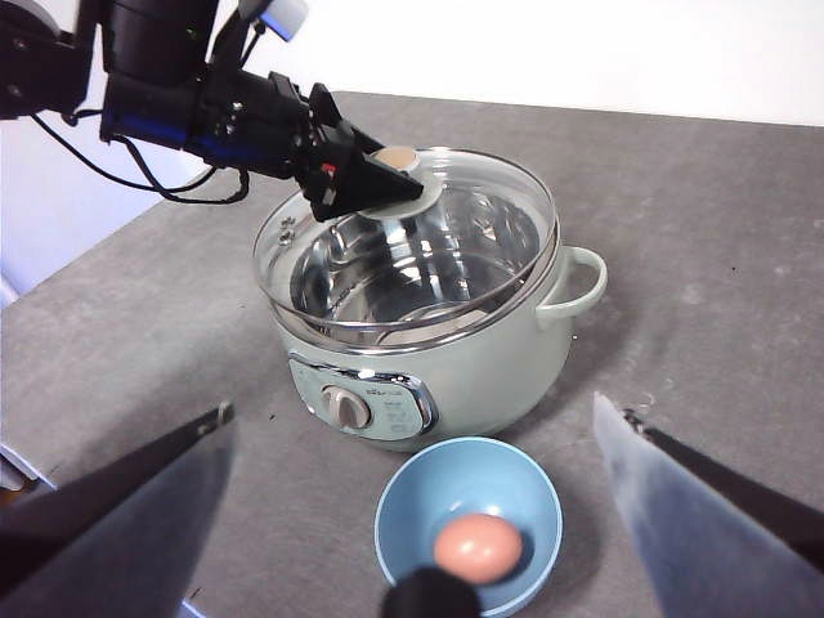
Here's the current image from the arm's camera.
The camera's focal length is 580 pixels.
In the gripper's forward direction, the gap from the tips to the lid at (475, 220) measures 400 millimeters.
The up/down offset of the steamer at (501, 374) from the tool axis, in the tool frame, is 121 millimeters down.
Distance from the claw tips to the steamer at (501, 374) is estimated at 285 millimeters.
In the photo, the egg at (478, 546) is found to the right of the gripper.
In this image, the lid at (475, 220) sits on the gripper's right.
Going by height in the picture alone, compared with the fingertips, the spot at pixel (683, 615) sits lower.
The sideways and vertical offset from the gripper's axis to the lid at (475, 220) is 49 millimeters right and 44 millimeters down.
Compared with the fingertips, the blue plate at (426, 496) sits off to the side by 3 millimeters right.
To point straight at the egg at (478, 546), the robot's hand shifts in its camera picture down.
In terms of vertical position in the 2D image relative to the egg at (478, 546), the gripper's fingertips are further up.
